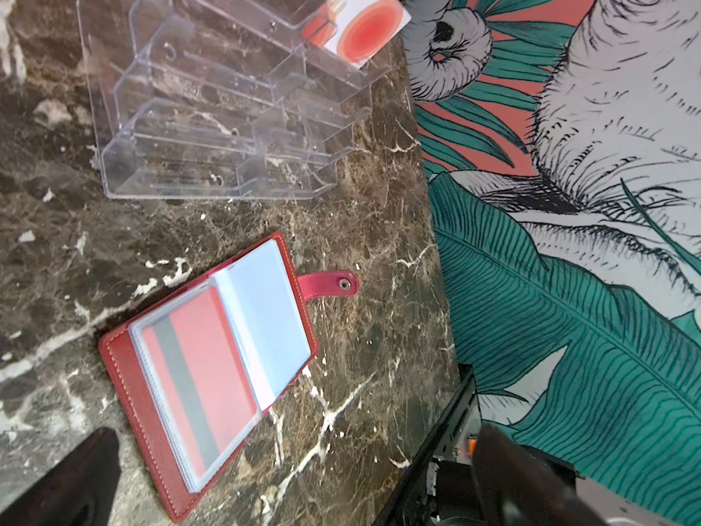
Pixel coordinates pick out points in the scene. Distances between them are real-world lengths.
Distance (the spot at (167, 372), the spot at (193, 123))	0.150 m.
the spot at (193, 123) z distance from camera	0.228 m.
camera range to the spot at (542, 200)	0.688 m.
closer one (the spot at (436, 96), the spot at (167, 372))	The spot at (167, 372).
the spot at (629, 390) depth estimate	0.669 m.
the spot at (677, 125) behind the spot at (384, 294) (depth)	0.136 m.
